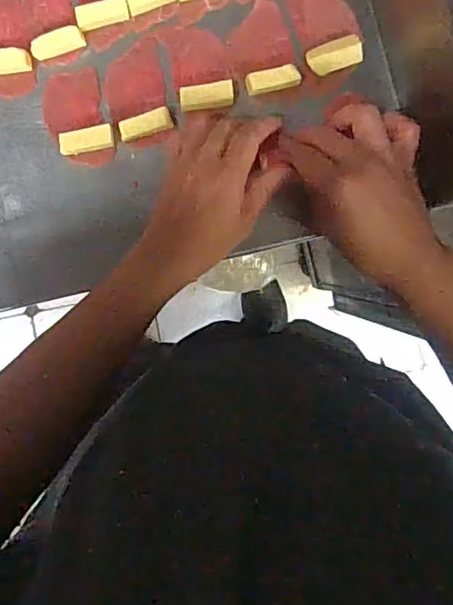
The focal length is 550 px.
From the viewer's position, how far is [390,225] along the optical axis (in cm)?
41.6

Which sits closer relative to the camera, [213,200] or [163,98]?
[213,200]

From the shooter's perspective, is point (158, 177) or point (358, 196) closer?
point (358, 196)

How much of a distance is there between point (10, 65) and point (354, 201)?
0.328 m

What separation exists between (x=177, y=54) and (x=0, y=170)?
0.643 ft

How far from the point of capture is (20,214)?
48.1cm

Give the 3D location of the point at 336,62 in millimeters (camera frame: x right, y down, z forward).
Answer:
(98, -214, 479)

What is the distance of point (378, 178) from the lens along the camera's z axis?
413 mm

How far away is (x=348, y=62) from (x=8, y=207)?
13.07 inches

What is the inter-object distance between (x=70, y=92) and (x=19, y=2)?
4.04 inches

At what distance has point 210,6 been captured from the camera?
48.0 centimetres

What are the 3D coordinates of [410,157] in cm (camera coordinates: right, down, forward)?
(13.9, -11.1, 42.6)

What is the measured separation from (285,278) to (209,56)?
3.140 feet

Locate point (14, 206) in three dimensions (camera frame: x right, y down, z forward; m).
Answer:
(-0.193, -0.087, 0.481)

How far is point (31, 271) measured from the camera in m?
0.481

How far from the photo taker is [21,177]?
1.577 feet

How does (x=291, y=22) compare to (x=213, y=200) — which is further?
(x=291, y=22)

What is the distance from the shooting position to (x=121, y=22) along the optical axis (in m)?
0.477

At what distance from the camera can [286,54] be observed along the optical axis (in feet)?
1.585

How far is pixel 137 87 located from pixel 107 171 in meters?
0.083

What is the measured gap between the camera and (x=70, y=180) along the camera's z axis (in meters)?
0.485
